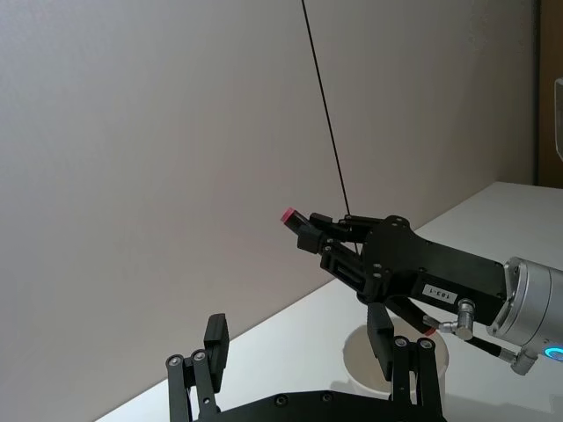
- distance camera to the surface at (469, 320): 20.8 cm
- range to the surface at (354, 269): 23.6 cm
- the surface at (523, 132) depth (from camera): 80.4 cm
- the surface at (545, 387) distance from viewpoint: 35.0 cm
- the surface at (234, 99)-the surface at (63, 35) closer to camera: The surface at (63, 35)
